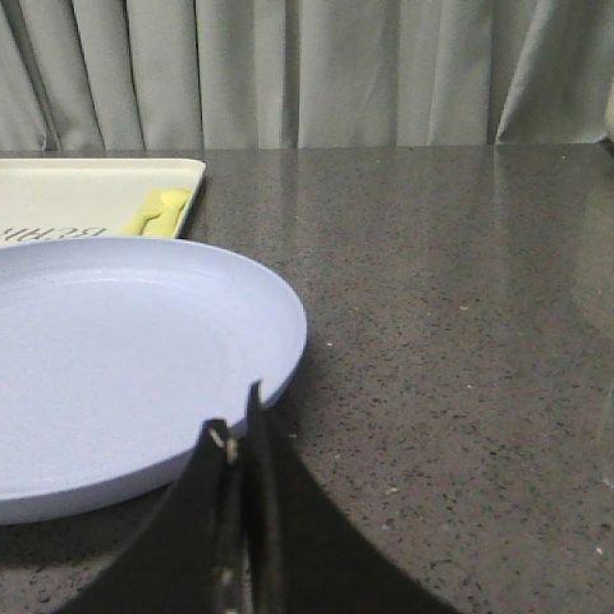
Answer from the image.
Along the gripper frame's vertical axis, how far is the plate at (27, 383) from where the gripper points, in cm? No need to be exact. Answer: 7 centimeters down.
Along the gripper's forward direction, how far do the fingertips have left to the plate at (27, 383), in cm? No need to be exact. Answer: 16 centimeters.
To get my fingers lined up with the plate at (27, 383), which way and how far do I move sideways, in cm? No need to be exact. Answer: 10 centimeters to the left.
